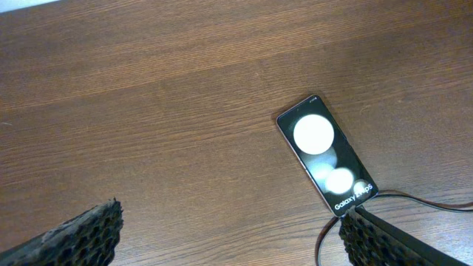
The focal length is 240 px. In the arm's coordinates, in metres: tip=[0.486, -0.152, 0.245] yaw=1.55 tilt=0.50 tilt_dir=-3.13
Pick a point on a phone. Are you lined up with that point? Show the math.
Phone: pixel (314, 136)
Spot straight below the gripper: (239, 164)
Error right in the picture ~ 0.104 m
Error up in the picture ~ 0.041 m
Picture right, in the arm's axes = (cos(yaw), sin(yaw)) = (cos(1.55), sin(1.55)) = (0.021, 1.000)
Picture up, in the arm's axes = (-sin(yaw), cos(yaw)) = (-1.000, 0.021)
Move = error right * picture right + error up * picture up = 0.104 * (0.021, 1.000) + 0.041 * (-1.000, 0.021) = (-0.039, 0.105) m
Goal = tip + move = (0.486, -0.152) + (-0.039, 0.105) = (0.447, -0.047) m
Distance to move = sqrt((-0.039)**2 + 0.105**2) = 0.112 m
Lined up (within 0.02 m)? 0.112 >= 0.02, so no
